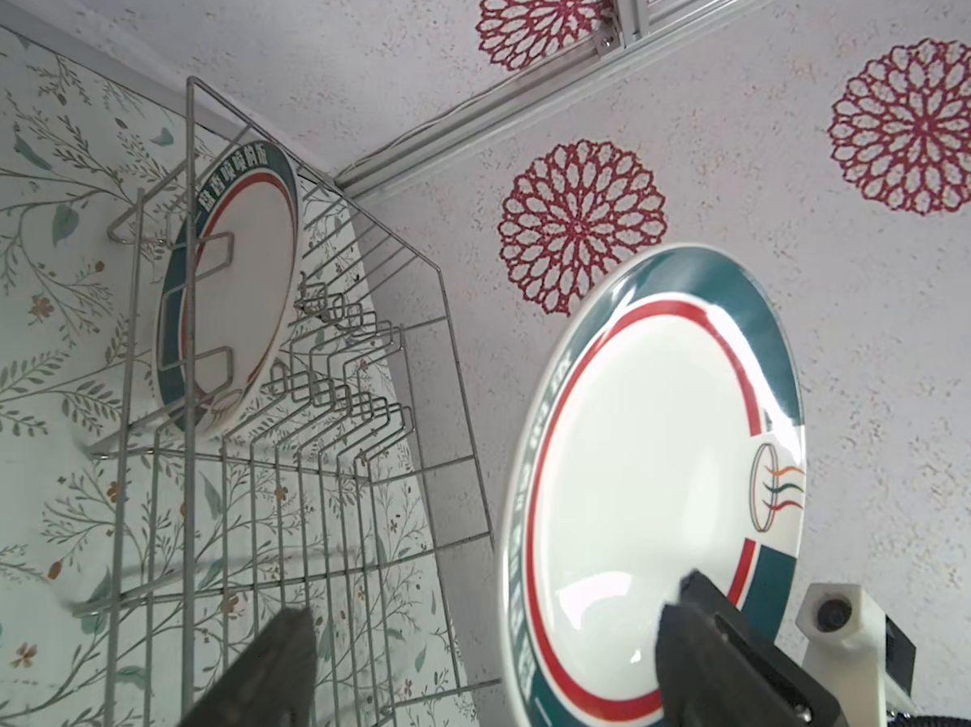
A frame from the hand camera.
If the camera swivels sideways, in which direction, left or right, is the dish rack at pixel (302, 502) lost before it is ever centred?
Right.
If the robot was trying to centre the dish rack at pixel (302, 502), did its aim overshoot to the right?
Yes.
